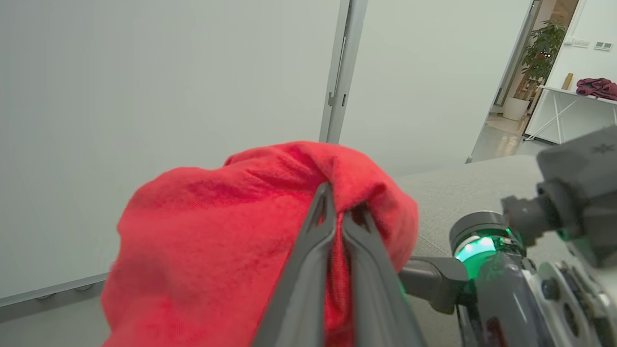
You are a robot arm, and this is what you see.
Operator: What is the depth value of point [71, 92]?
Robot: 20.9 in
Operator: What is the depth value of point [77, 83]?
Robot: 20.9 in
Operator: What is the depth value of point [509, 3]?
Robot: 42.8 in
